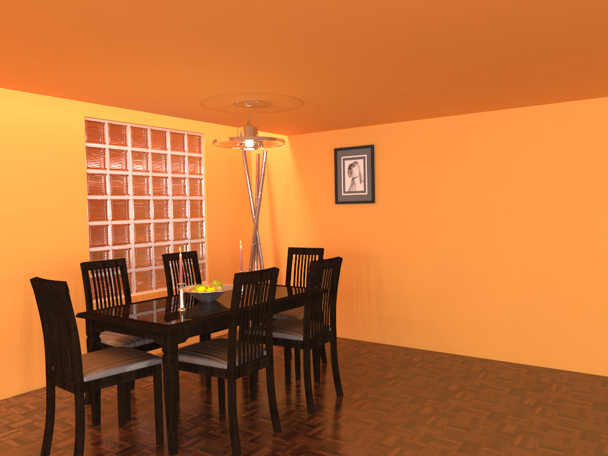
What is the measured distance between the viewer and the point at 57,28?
182 centimetres

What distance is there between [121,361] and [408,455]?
1.32 metres

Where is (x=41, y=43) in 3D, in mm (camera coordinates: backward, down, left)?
(-1970, -692, 981)

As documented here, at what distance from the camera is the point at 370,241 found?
4.17 meters

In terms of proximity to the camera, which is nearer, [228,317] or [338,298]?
[228,317]

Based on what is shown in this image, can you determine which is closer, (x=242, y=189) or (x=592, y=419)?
(x=592, y=419)

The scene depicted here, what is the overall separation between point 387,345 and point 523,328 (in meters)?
1.03

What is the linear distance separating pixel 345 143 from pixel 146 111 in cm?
162

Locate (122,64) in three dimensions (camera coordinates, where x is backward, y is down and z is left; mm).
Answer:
(-2277, -707, 784)

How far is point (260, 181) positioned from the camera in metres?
4.39

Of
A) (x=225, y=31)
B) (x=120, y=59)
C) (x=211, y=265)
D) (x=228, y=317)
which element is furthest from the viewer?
(x=211, y=265)

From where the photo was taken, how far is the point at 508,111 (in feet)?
11.6

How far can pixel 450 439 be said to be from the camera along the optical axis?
2421mm

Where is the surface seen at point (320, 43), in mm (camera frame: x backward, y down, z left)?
(-2039, -716, -63)

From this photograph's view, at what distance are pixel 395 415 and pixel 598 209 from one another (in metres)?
1.81

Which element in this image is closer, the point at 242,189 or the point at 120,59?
the point at 120,59

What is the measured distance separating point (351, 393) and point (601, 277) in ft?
5.60

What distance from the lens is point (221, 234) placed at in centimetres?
454

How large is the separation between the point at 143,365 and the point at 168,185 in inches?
78.3

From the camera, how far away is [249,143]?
3.13m

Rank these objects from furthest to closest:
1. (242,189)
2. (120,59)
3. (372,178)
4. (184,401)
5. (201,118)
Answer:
(242,189) → (372,178) → (201,118) → (184,401) → (120,59)

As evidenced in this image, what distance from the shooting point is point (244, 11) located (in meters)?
1.70

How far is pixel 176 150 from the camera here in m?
4.14
